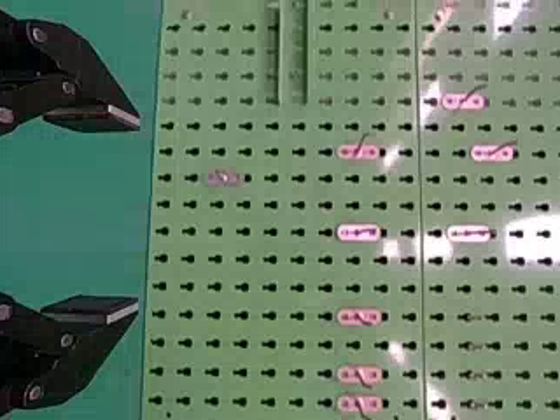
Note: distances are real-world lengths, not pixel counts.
From pixel (182, 105) to pixel (282, 240) it is 35cm.
Pixel (282, 240) sits 76cm from the camera.
Pixel (258, 240) sits 76cm from the camera.
The distance of pixel (455, 282) from pixel (258, 240) is about 40cm.
As the crow flies, pixel (499, 202) to pixel (258, 55) is 58cm.
The camera is separated from pixel (455, 282) by 73cm.
